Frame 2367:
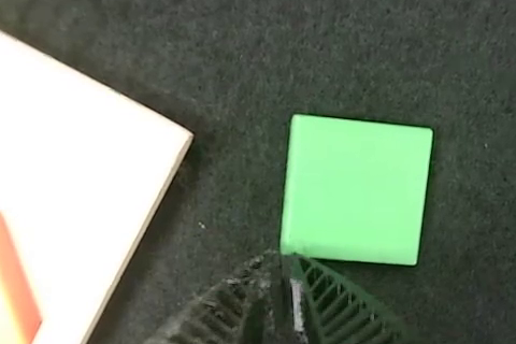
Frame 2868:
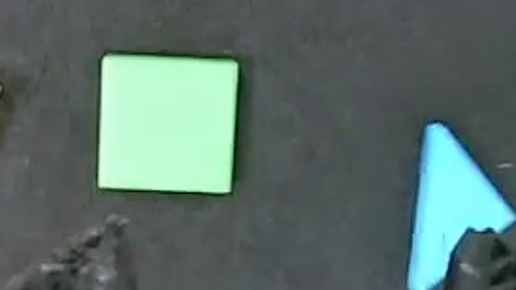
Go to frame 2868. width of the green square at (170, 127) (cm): 3.7
